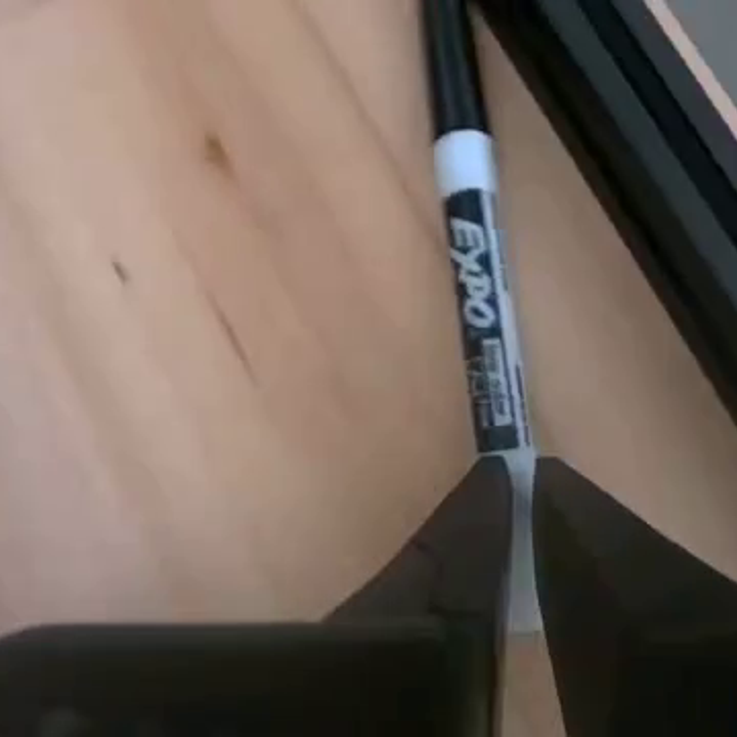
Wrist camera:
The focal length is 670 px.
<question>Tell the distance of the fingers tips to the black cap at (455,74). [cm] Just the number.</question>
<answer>8.3</answer>
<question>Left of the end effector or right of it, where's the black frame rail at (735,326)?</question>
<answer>right</answer>
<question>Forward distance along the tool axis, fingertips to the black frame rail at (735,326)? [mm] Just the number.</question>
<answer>21</answer>
